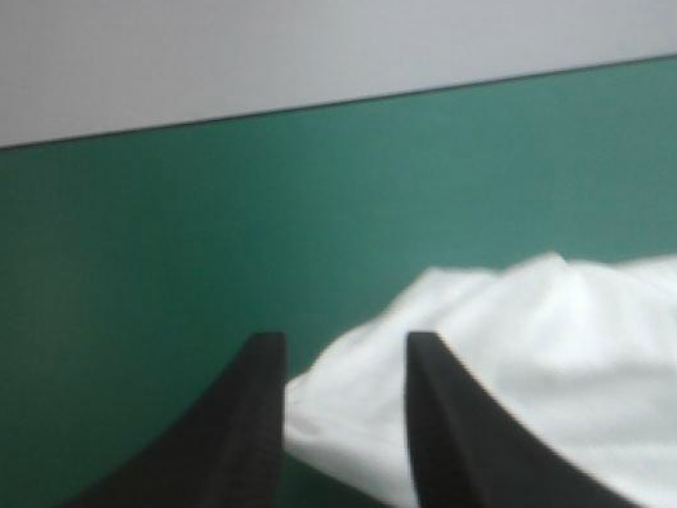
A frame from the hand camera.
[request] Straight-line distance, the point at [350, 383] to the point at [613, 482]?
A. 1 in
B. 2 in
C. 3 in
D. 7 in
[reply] C
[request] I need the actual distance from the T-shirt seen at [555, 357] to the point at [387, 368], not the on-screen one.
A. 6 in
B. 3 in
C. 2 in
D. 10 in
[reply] C
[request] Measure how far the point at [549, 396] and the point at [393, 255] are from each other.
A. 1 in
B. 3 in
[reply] B
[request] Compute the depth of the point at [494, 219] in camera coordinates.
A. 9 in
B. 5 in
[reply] A
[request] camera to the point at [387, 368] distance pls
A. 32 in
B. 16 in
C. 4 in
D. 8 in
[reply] D
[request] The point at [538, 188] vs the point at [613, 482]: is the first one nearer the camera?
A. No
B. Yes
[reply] A
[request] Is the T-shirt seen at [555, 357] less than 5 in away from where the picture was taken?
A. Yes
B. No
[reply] B
